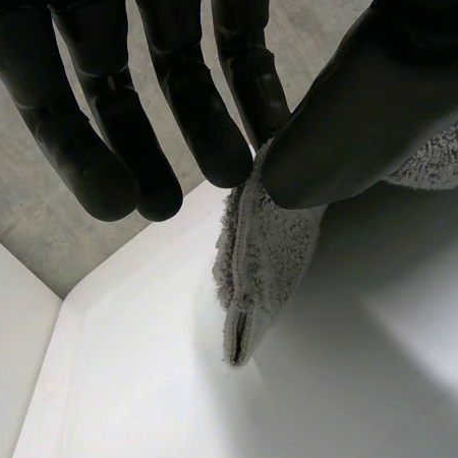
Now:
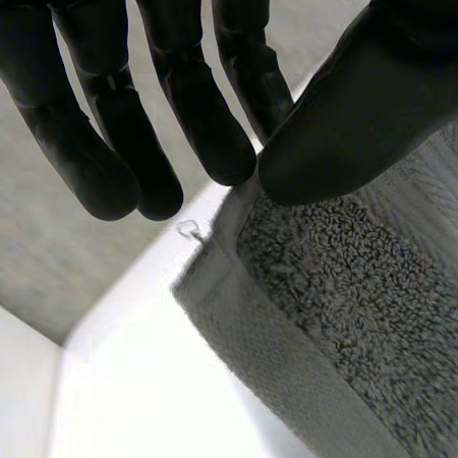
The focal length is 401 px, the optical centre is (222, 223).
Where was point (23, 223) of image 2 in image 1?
[41, 172]
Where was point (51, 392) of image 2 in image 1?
[44, 341]
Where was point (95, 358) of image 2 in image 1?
[90, 316]
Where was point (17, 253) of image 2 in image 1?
[31, 202]
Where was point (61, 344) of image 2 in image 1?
[63, 297]
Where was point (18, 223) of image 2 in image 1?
[36, 171]
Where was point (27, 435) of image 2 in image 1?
[14, 378]
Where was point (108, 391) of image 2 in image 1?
[96, 349]
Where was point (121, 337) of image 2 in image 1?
[119, 299]
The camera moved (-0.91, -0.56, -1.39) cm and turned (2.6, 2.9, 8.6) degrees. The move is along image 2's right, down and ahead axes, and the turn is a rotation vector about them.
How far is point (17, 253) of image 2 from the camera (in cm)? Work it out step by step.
In image 1: (31, 202)
Lens distortion: small
Without the rotation = (31, 202) rotated by (-2.6, -2.9, -8.6) degrees = (6, 251)
Disparity in x = 6 - 17 = -11 px
Pixels from centre = 6 - 222 = -216 px
Depth = (focal length · move right - pixels from centre · move ahead) / disparity = (401 · (-0.91) - (-216) · (-1.39)) / (-11) = (-364.91 - 300.24) / (-11) = -665.15 / (-11) = 60.5 cm
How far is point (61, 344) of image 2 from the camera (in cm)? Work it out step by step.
In image 1: (63, 297)
Lens distortion: small
Without the rotation = (63, 297) rotated by (-2.6, -2.9, -8.6) degrees = (52, 343)
Disparity in x = 52 - 61 = -9 px, too small to triangulate
Estimated depth ≈ 65.8 cm
